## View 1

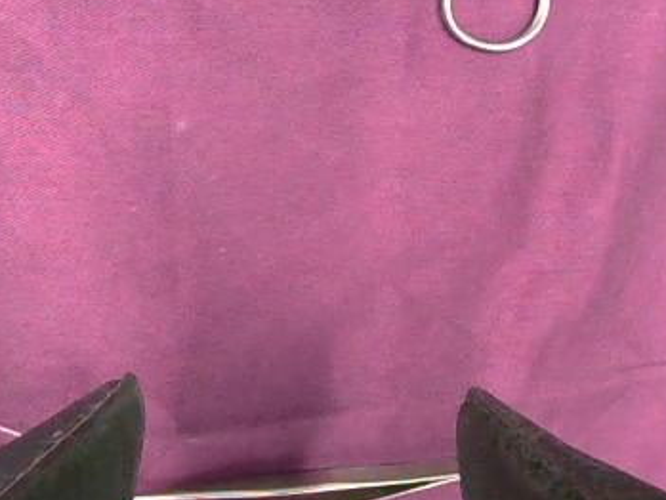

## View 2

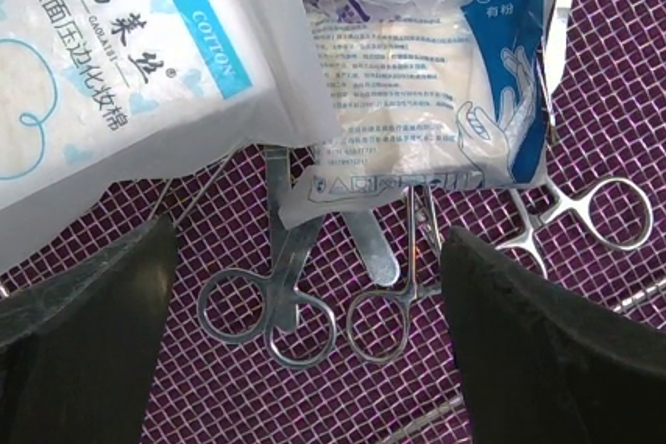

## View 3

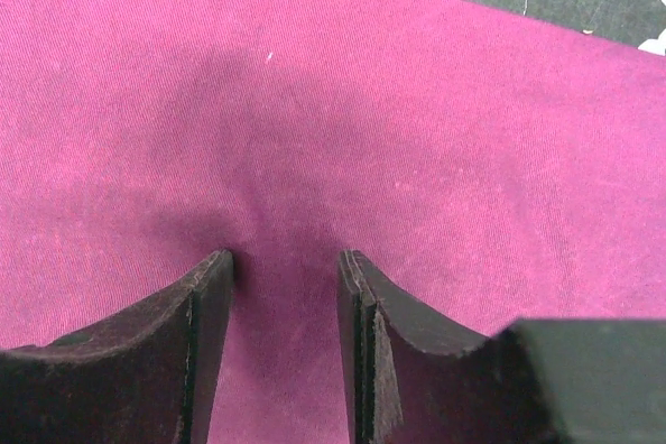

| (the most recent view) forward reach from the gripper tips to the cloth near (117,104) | 3 centimeters |
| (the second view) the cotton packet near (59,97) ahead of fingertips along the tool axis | 5 centimeters |
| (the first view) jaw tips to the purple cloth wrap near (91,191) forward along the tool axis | 5 centimeters |
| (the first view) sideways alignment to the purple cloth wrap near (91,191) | Left: 5 centimeters |
